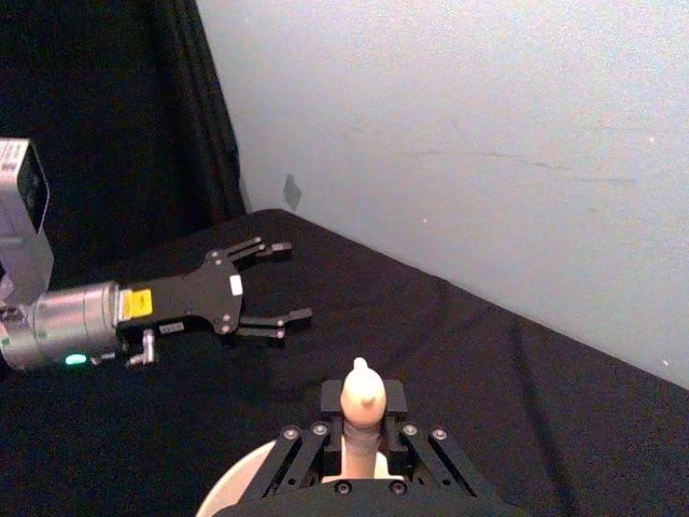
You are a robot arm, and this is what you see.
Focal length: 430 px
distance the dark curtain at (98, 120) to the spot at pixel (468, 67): 69.9 centimeters
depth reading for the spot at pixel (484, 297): 51.7 centimeters
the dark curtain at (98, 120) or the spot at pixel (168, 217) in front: The dark curtain at (98, 120)
